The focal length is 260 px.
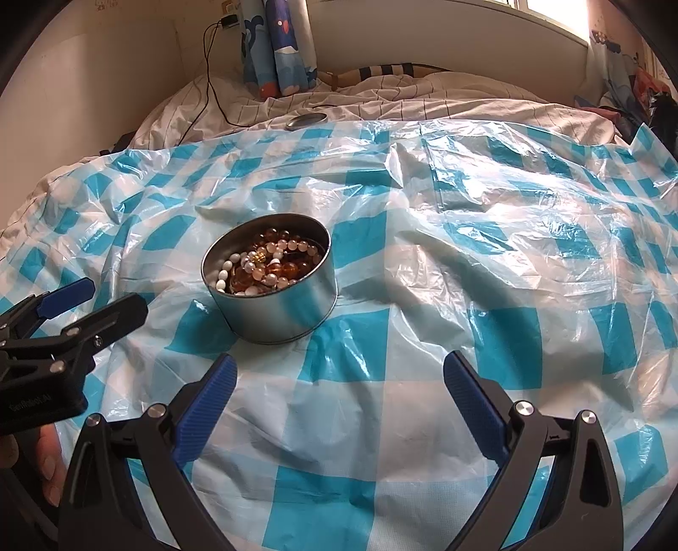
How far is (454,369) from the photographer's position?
98 mm

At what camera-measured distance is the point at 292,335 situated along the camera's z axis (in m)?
0.177

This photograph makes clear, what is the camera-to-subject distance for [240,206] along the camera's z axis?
0.901 feet

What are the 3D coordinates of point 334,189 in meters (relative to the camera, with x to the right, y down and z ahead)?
(-0.007, -0.112, 0.294)

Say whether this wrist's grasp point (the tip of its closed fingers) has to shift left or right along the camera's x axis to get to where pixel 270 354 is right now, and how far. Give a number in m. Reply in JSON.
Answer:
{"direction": "left", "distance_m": 0.048}

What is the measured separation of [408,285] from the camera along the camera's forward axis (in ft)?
0.574

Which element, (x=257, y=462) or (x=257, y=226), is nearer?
(x=257, y=462)

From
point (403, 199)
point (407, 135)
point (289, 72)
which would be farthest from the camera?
point (289, 72)

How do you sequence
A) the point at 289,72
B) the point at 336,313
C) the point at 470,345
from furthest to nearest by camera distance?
the point at 289,72 > the point at 336,313 > the point at 470,345

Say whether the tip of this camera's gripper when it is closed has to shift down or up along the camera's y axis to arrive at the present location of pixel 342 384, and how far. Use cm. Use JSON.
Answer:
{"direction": "down", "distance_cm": 1.9}

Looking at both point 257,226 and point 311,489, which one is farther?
point 257,226

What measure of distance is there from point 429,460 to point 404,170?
31.5 centimetres

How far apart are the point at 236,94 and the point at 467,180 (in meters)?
0.752

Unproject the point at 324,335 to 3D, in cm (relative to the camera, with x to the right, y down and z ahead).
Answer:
(-1.0, 3.4, 17.1)

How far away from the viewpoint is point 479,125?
35.8 centimetres

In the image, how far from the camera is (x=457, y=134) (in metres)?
0.340

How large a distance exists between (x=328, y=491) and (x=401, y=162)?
1.180 ft

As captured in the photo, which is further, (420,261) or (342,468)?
(420,261)

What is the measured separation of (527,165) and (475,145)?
9.1cm

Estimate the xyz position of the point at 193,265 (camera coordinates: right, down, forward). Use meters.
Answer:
(-0.143, -0.019, 0.225)

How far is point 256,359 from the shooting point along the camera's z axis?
16.4 cm

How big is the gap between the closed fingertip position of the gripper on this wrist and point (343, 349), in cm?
2.7

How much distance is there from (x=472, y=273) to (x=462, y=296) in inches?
0.76

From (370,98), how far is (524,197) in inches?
20.32

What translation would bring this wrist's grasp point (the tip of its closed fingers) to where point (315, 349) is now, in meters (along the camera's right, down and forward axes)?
(-0.017, 0.005, 0.035)

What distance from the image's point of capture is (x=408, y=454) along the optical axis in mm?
108

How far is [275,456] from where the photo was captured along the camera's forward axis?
11.8 cm
